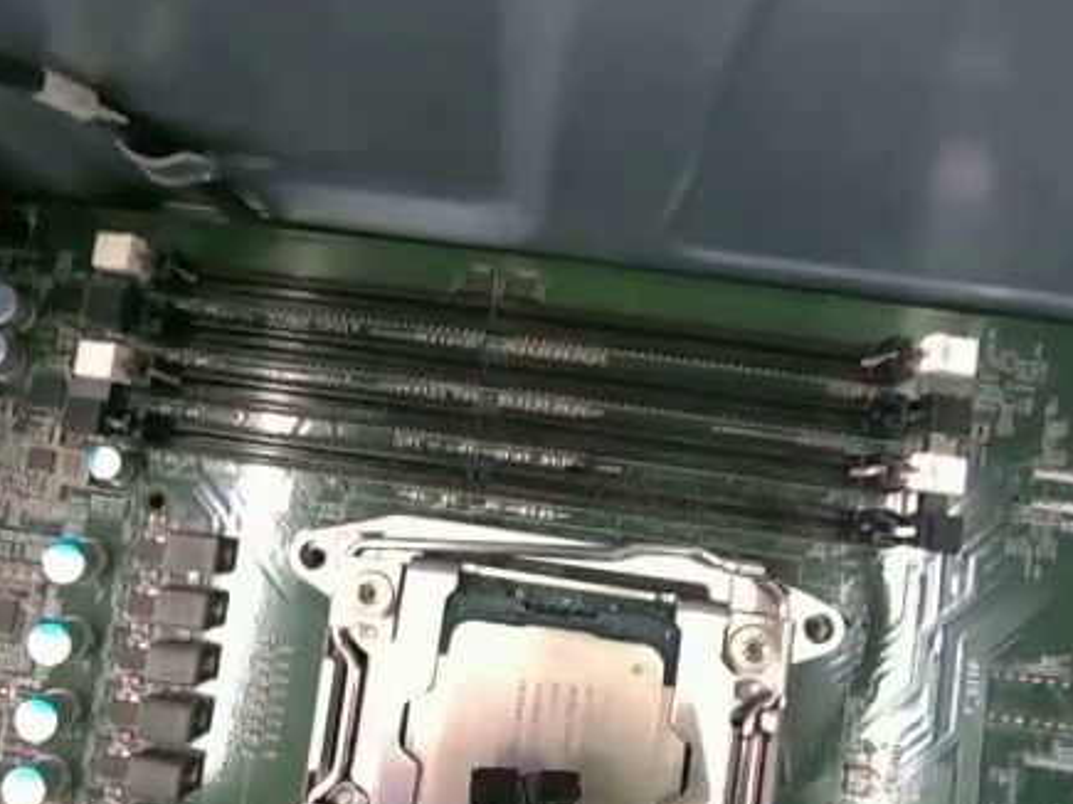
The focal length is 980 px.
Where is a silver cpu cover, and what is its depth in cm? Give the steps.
Position in the image: (435, 691)
Endpoints: (323, 698), (776, 751)
Apparent size = √((776 - 323)² + (751 - 698)²) = 456 px
Physical size ≈ 8.1 cm
Depth = focal length × physical size / apparent size = 980 × 8.1 / 456 = 17.4 cm
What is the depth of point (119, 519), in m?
0.188
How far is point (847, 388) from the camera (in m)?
0.180
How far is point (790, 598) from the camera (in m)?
0.178
